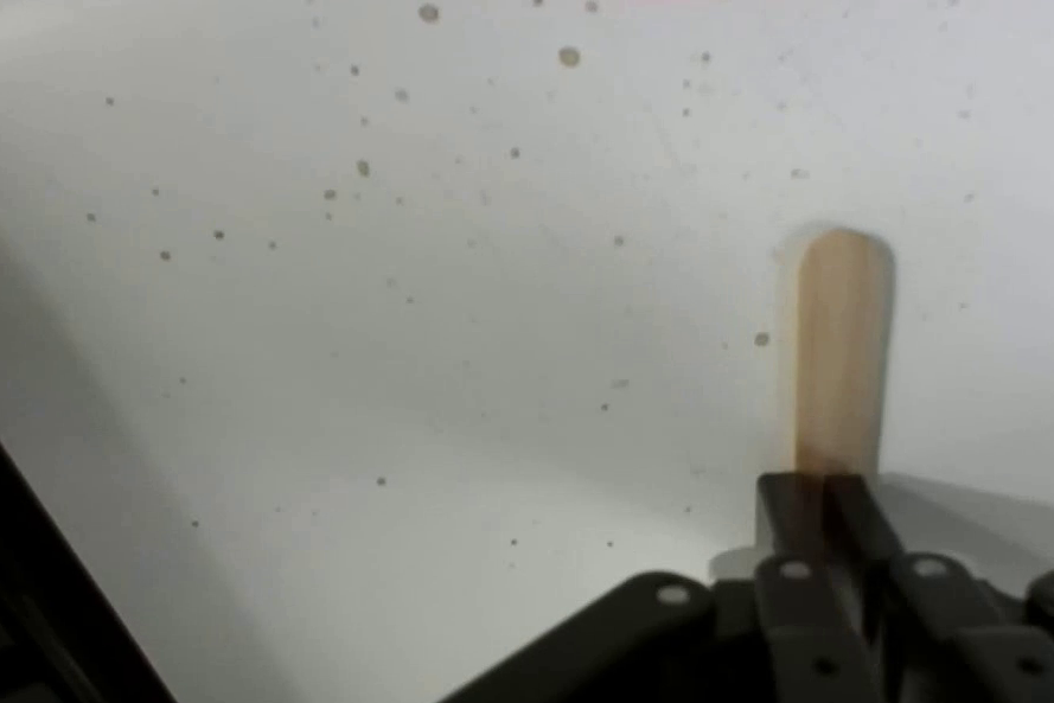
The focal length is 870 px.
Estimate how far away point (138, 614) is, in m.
0.176
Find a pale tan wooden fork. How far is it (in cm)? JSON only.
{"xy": [842, 345], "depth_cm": 15.7}
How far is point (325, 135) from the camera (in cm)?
13.8
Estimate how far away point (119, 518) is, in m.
0.166
